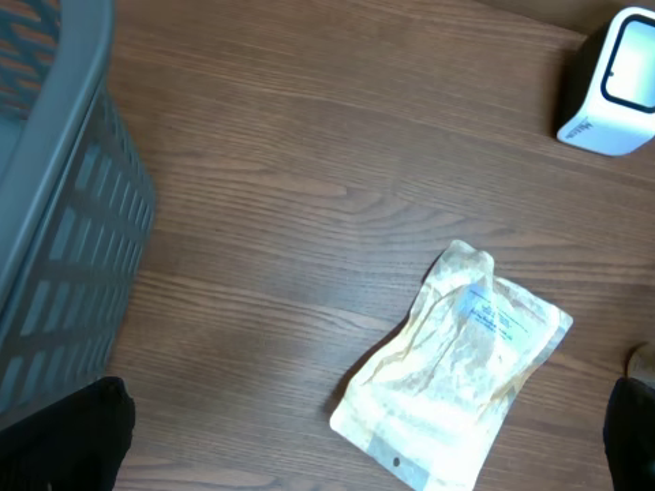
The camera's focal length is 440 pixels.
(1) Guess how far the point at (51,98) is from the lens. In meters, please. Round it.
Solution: Close to 0.17 meters.
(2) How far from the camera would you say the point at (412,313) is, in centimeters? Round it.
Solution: Around 44 centimeters.
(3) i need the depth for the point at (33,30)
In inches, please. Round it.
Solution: Somewhere near 10 inches.
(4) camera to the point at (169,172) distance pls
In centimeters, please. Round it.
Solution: Maybe 44 centimeters.
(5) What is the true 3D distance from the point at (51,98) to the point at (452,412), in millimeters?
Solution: roughly 386 millimeters
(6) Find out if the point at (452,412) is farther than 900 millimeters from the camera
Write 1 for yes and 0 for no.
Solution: 0
